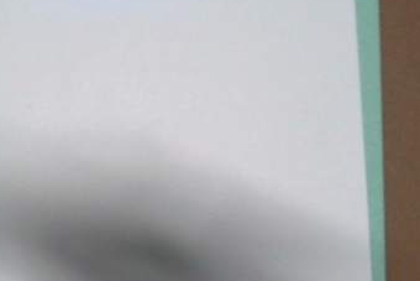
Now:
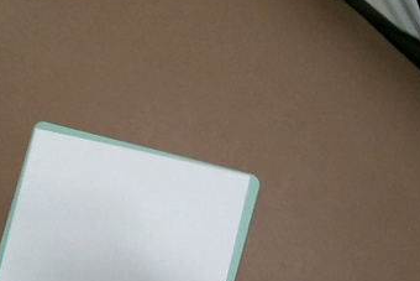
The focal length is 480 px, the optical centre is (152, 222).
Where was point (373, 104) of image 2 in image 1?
out of view
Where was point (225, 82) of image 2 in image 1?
out of view
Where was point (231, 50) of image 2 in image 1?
out of view
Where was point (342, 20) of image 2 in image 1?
out of view
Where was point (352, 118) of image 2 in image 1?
out of view
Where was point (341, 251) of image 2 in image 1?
out of view
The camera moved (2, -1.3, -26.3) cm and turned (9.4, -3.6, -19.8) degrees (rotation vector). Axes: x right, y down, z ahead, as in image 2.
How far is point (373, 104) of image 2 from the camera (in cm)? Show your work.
In image 1: out of view, so can't triangulate
Depth by eye ≈ 43.7 cm
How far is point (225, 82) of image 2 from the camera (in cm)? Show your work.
In image 1: out of view, so can't triangulate
Depth by eye ≈ 45.1 cm
